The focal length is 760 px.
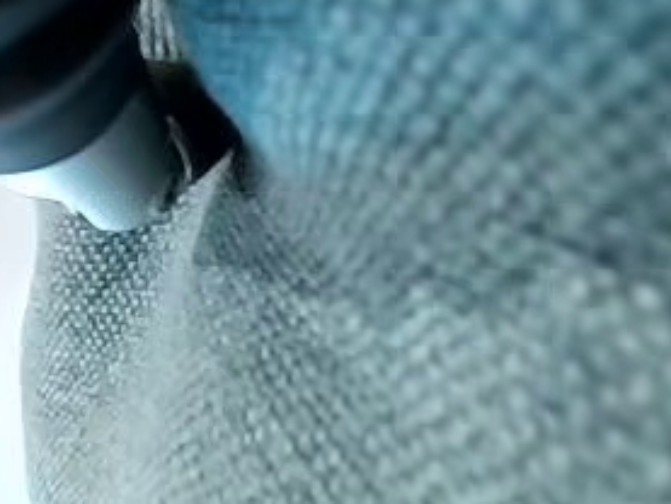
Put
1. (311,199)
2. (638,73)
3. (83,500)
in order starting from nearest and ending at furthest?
(638,73) < (311,199) < (83,500)

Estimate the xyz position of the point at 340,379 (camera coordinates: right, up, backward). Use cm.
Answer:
(0.0, -1.4, -8.9)

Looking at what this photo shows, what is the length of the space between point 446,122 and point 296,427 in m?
0.042

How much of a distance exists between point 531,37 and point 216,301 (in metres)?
0.055

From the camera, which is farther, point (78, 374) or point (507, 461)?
point (78, 374)

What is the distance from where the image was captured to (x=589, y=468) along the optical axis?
70mm

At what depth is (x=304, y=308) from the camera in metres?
0.093

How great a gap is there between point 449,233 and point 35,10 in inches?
1.75

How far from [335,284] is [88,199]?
38 millimetres

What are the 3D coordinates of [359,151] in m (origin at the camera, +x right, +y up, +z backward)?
(0.002, 0.011, -0.081)

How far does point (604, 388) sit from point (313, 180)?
3.6 centimetres

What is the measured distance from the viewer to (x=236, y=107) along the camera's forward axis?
9.4 cm

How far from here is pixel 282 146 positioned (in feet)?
0.295

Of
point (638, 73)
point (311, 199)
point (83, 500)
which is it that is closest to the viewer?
point (638, 73)

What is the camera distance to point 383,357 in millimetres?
85

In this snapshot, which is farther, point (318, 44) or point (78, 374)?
point (78, 374)

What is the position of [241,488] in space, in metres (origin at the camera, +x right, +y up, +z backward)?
(-0.012, -0.030, -0.099)

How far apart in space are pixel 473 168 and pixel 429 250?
0.033 feet

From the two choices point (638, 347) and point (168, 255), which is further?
point (168, 255)

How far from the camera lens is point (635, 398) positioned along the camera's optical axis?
0.220ft

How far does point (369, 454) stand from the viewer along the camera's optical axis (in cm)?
8.7

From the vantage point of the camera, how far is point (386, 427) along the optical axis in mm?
85

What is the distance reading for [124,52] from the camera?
82mm
